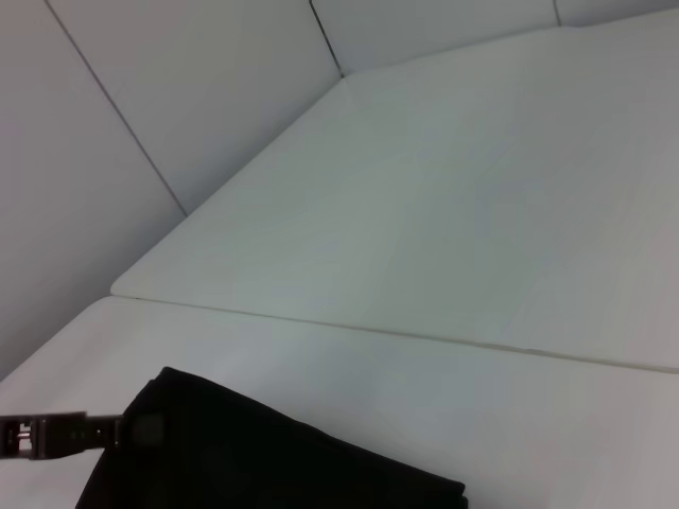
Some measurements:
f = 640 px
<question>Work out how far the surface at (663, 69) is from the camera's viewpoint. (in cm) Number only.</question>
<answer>67.8</answer>
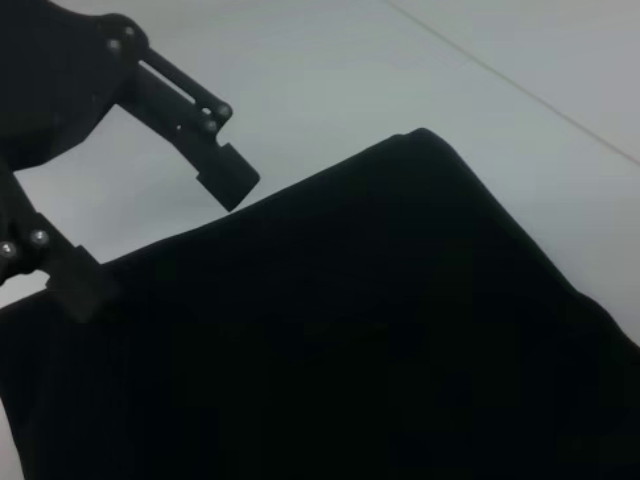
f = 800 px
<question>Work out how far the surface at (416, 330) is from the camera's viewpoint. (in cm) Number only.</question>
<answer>35.5</answer>
